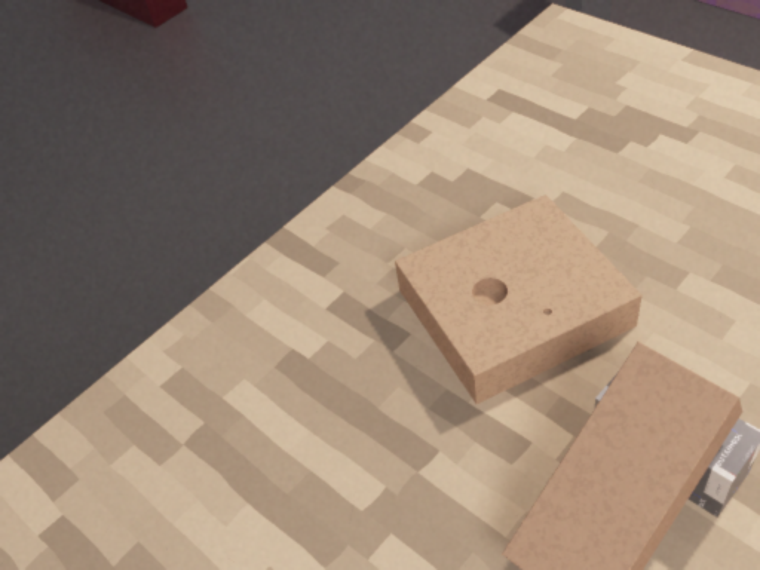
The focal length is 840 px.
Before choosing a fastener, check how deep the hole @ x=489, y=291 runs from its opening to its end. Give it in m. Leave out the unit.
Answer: 0.011
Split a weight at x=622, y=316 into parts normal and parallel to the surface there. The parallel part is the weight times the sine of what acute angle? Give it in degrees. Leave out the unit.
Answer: 90
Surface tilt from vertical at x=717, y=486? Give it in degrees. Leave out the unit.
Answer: 0
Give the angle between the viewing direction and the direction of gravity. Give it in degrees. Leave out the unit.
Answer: 41
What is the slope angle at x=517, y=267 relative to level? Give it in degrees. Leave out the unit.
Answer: 0
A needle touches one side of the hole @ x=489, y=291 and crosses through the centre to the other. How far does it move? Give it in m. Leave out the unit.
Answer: 0.024
